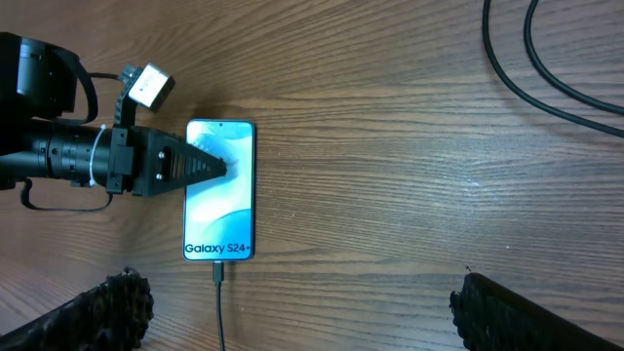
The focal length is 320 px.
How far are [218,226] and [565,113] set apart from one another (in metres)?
0.33

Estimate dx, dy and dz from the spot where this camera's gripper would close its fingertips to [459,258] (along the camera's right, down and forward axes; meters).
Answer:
(0.125, 0.036, 0.167)

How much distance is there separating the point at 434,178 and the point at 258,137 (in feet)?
0.65

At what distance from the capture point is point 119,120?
12.22 inches

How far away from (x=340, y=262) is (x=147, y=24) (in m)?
0.47

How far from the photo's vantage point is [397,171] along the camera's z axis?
0.957 feet

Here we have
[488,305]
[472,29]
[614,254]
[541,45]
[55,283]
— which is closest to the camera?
[488,305]

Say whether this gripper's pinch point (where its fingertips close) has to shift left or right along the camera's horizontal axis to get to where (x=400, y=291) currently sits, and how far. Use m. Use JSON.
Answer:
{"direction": "right", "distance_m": 0.081}

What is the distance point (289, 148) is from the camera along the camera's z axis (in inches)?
13.71

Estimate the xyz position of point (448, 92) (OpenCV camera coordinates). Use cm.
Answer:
(12.2, -7.2, 27.7)

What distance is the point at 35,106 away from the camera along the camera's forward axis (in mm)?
278

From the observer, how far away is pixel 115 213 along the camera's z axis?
489mm

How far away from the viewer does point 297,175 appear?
340 millimetres

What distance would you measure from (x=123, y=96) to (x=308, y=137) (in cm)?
18.7

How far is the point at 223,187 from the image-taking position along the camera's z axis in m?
0.35

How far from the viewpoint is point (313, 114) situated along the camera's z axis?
0.34 meters

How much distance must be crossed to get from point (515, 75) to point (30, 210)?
824mm

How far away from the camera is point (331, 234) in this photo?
12.43 inches

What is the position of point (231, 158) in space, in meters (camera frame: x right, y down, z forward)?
(-0.088, -0.018, 0.359)

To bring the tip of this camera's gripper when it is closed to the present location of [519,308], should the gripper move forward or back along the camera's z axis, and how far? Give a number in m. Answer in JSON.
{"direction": "back", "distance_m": 0.024}

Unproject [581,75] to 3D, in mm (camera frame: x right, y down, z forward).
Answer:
(204, -74, 234)

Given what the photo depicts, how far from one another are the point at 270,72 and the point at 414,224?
0.23 m

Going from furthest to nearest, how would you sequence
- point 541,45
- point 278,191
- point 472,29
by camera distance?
point 278,191 > point 472,29 > point 541,45

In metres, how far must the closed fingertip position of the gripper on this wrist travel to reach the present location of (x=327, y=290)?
0.23

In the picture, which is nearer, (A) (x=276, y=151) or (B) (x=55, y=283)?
(A) (x=276, y=151)

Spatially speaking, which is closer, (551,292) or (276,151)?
(551,292)
